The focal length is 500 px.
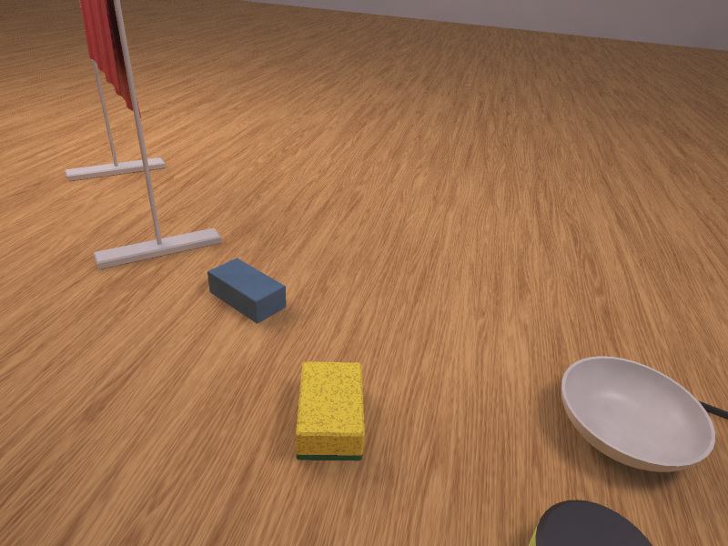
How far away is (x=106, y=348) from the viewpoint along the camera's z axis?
0.522 metres

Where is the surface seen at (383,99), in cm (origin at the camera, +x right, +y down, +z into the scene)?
(5.7, -50.1, 145.4)

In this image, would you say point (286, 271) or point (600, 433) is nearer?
point (600, 433)

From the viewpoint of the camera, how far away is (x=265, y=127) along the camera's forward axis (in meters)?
1.165

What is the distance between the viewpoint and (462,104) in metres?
1.472

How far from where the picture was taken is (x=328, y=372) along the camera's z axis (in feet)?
1.533

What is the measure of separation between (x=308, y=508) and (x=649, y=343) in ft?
1.440

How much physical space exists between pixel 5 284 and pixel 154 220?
0.184 meters

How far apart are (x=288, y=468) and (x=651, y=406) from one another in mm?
354

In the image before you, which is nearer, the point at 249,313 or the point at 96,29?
the point at 249,313

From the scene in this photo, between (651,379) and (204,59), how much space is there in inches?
67.94

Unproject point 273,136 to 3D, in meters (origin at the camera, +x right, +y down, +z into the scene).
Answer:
(-0.202, -0.305, 1.121)

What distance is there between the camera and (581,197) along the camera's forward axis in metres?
0.948

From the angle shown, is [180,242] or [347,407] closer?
[347,407]

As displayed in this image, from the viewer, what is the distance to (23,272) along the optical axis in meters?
0.625

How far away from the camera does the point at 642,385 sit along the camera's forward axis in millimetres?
504

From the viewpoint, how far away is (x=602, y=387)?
0.509 meters
